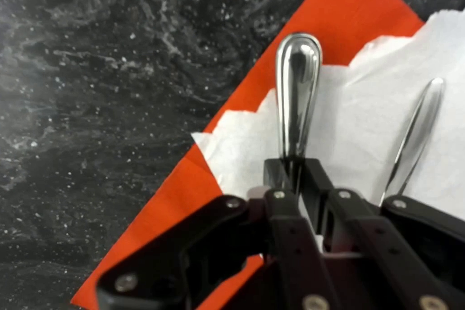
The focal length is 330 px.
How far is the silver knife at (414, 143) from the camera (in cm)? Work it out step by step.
Actual size ≈ 1.3 cm
Edges: (403, 138), (424, 147)
Size in the image = √((424 - 403)² + (147 - 138)²) = 23 px
Distance = focal length × actual size / size in the image = 330 × 1.3 / 23 = 18.7 cm
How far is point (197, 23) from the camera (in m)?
0.16
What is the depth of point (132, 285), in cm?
8.2
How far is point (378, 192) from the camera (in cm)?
18.6
